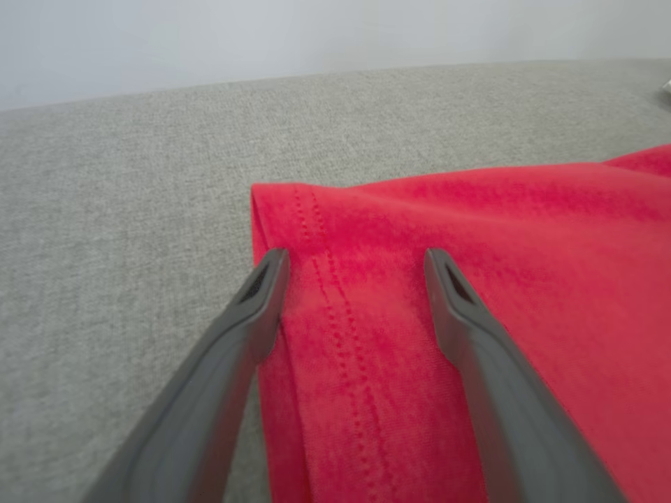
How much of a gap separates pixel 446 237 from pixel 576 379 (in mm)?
49

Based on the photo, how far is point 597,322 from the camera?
0.091 meters

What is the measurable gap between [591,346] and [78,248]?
0.143 metres

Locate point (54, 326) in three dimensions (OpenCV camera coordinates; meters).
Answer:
(-0.069, 0.018, 0.083)

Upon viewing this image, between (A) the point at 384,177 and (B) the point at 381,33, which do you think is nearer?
(A) the point at 384,177

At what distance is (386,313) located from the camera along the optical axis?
0.293ft

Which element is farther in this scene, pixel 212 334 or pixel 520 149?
pixel 520 149

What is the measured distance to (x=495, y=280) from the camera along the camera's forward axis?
3.78 inches

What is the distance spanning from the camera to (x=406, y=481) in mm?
69

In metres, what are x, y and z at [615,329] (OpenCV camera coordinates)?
(0.076, 0.021, 0.090)

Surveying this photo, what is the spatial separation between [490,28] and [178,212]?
39.5 centimetres

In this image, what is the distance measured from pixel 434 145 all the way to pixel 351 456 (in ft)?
0.378

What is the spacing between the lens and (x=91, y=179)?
0.117 meters

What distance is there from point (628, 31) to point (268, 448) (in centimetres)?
58.0

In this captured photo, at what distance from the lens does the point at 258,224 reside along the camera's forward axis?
0.106 meters

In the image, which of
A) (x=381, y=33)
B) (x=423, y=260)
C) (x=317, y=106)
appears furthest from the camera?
(x=381, y=33)

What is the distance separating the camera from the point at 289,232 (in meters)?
0.103

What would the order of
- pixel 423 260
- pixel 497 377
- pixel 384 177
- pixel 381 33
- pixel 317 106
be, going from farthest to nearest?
pixel 381 33, pixel 317 106, pixel 384 177, pixel 423 260, pixel 497 377

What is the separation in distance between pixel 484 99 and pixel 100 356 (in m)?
0.190

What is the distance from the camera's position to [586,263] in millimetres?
102

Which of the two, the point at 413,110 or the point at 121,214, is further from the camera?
the point at 413,110

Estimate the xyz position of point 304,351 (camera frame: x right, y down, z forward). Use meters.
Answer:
(-0.007, 0.024, 0.083)

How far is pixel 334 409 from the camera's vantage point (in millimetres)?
76
